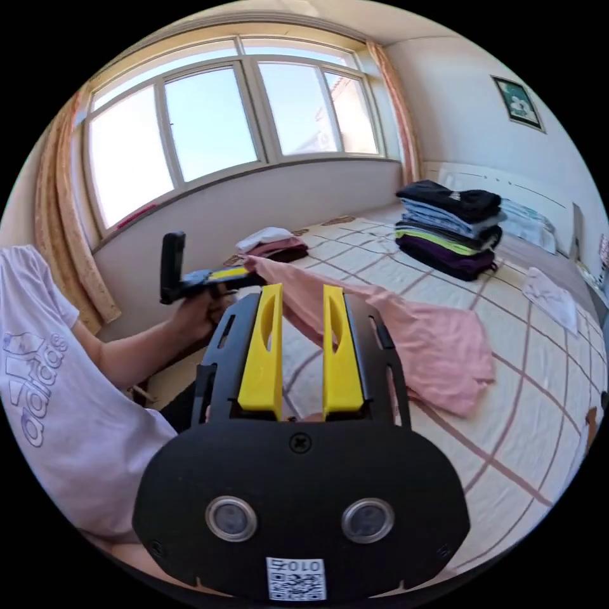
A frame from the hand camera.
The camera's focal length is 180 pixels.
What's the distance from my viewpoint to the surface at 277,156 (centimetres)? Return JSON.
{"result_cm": 111.9}
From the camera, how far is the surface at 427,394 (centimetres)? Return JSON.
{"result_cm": 23.1}
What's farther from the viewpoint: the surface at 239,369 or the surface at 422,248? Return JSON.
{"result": "surface at 422,248"}
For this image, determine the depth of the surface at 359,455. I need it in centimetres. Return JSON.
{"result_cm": 4.1}
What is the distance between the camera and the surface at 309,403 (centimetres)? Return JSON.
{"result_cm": 31.7}
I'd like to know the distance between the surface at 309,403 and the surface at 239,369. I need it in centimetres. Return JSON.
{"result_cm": 29.4}
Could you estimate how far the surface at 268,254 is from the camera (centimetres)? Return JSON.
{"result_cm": 74.7}
